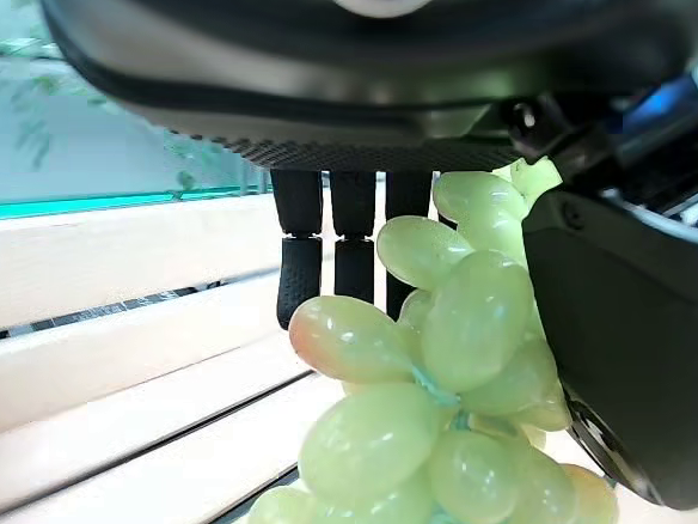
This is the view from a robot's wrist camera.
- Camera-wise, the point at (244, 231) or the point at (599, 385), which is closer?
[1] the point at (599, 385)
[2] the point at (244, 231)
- 1
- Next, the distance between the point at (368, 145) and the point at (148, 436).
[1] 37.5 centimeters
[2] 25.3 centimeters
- 2
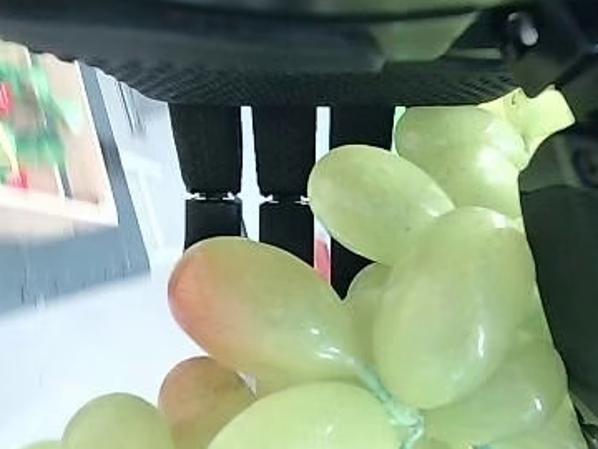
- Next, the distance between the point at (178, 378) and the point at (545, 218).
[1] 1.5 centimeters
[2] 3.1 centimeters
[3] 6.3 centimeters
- 3
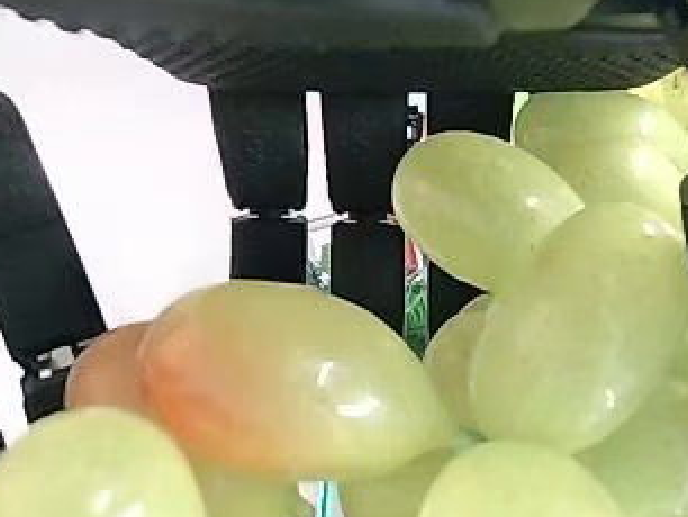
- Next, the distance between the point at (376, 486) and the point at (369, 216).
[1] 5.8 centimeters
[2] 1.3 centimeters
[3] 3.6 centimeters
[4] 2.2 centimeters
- 1
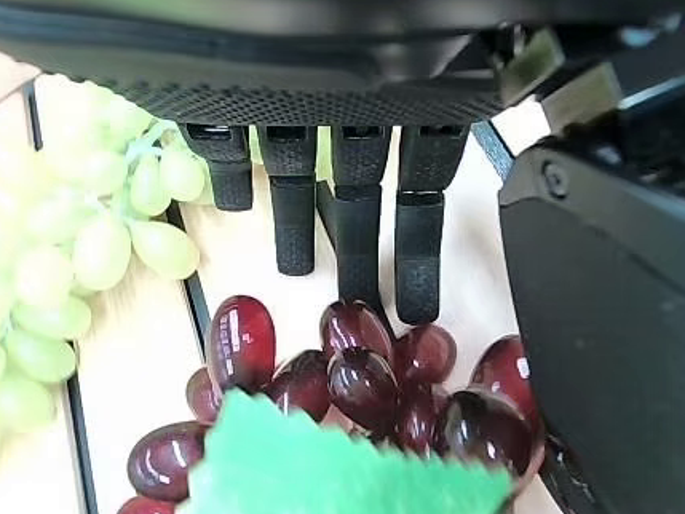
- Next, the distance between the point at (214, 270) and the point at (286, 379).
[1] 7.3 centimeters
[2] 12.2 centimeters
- 1
